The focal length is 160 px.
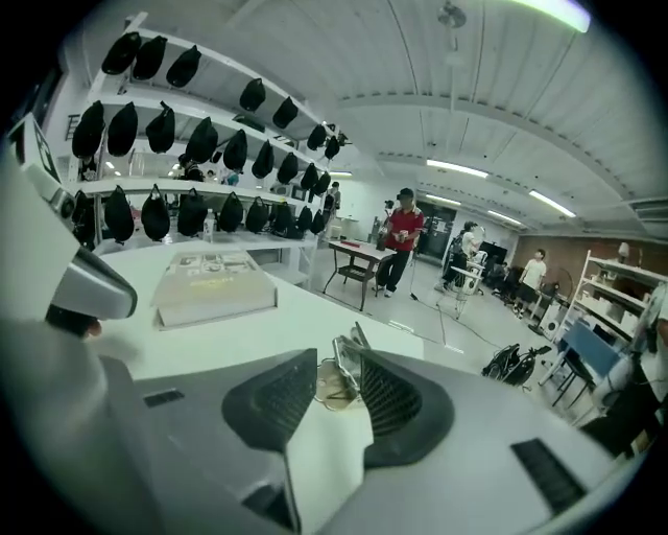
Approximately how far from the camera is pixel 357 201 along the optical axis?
15.544 feet

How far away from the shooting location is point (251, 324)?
7.44 inches

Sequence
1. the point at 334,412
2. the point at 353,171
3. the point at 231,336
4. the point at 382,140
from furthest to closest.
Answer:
the point at 353,171 → the point at 382,140 → the point at 231,336 → the point at 334,412

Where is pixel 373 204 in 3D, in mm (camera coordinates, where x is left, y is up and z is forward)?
(-1124, 2032, 4587)

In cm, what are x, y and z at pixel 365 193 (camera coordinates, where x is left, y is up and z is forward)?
(-90.9, 237.9, 459.0)

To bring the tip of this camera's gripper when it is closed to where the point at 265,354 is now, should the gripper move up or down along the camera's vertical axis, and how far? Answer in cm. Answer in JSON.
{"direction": "down", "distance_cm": 4.0}

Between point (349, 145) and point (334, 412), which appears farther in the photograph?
point (349, 145)

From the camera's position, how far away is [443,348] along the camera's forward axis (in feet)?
4.17

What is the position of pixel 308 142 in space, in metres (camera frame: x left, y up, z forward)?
(0.264, 1.194, 1.230)

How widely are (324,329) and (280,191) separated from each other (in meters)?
1.67

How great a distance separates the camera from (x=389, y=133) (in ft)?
8.08

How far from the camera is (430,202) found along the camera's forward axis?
4262 millimetres

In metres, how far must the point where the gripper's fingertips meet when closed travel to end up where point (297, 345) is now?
0.09

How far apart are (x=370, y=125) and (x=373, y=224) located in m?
2.75

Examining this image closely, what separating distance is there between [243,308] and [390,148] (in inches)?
170.66

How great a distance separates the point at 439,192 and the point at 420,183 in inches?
26.82

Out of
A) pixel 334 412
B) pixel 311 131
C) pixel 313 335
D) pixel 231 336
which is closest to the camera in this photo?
pixel 334 412

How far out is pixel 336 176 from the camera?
4.77m

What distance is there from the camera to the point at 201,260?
25.8 cm

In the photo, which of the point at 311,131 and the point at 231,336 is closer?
the point at 231,336

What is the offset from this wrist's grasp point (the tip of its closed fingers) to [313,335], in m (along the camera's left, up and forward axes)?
(0.024, -0.034, 0.093)

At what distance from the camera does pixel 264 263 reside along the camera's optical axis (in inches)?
81.07

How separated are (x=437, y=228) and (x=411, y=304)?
349.9 centimetres

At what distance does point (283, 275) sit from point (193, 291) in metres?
1.81

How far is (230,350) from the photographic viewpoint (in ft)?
0.47

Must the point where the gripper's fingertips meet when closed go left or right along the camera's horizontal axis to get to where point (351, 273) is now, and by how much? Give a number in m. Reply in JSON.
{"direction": "right", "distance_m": 0.186}
